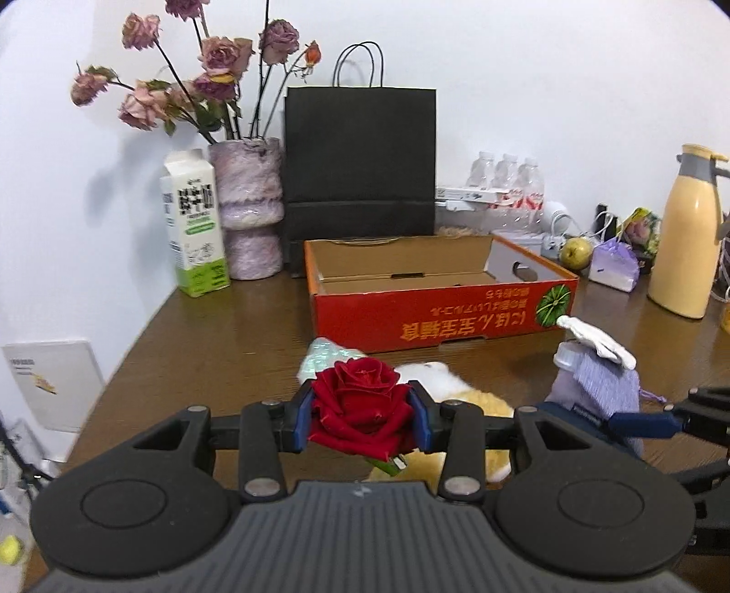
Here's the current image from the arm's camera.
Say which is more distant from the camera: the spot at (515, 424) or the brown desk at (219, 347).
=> The brown desk at (219, 347) is the more distant one.
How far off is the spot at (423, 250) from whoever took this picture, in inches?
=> Looks like 22.1 inches.
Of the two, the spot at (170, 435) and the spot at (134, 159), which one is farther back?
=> The spot at (134, 159) sits farther back.
